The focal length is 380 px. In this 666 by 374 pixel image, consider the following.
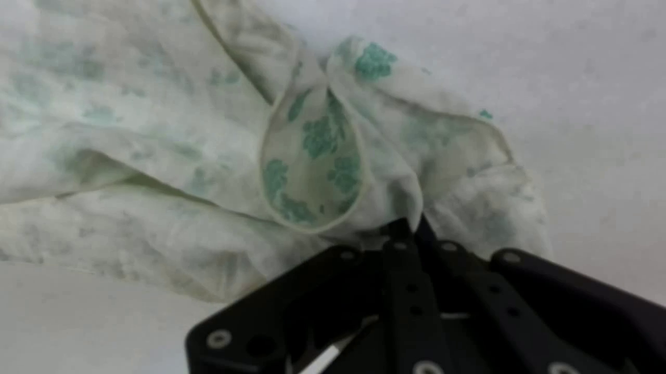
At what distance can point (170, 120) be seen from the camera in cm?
15.6

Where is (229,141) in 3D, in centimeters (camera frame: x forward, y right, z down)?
(15.9, -4.4, -2.0)

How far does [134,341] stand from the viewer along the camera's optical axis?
0.813ft

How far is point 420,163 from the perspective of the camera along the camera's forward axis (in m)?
0.158

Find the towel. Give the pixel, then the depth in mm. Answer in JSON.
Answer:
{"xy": [156, 129], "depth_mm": 158}

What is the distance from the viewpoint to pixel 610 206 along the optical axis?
16.9cm

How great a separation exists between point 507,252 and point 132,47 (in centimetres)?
15.7

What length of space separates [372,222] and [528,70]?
0.079m

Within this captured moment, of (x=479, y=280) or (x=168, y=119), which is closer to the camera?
(x=479, y=280)

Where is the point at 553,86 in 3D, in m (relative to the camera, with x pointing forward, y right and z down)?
(0.138, 0.079, -0.037)

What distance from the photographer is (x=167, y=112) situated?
0.155 metres

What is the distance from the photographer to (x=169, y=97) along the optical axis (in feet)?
0.503

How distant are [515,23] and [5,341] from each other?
0.338 meters

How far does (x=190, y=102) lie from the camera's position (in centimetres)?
15.4

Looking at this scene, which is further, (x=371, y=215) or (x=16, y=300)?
(x=16, y=300)

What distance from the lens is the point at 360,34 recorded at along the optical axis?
0.438 ft

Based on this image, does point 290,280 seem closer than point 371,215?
Yes

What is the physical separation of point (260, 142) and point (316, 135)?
0.075ft
